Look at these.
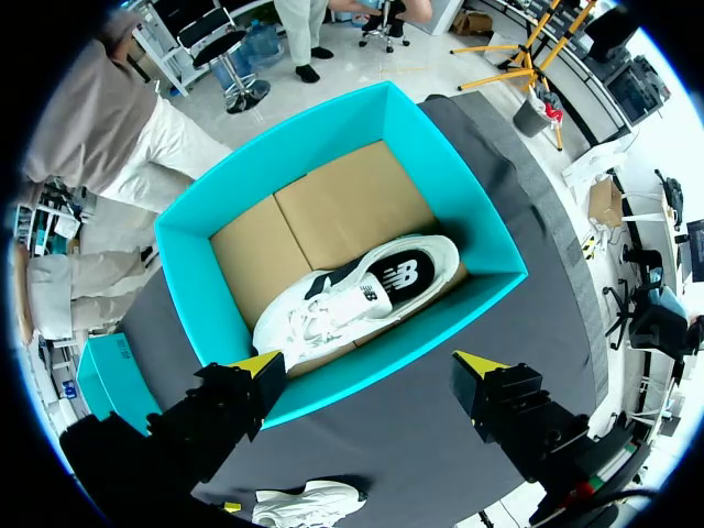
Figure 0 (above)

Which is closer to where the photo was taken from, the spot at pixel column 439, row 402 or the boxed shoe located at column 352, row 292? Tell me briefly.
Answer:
The boxed shoe located at column 352, row 292, I think.
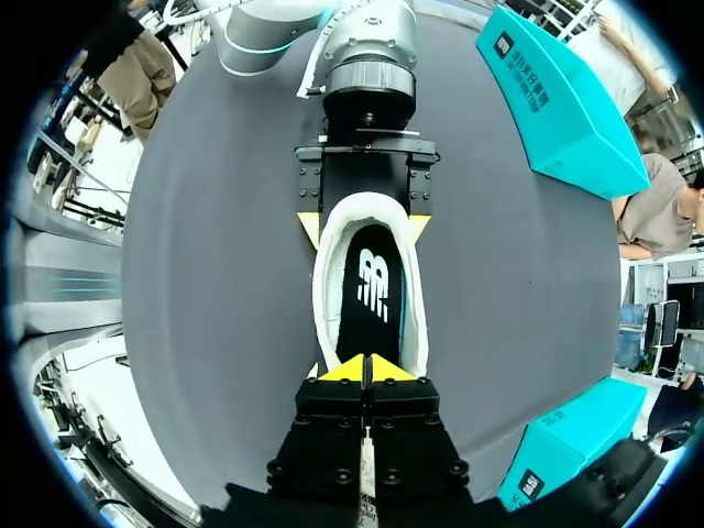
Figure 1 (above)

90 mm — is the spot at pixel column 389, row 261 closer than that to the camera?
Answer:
No
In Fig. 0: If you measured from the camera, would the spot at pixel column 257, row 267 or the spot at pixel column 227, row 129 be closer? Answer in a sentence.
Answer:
The spot at pixel column 257, row 267 is closest.
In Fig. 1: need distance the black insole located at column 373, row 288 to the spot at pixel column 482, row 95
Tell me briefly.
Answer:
approx 368 mm
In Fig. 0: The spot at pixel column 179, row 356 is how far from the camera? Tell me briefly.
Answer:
Around 325 mm.
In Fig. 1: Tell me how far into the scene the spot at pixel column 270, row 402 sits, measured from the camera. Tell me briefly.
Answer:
About 221 mm.
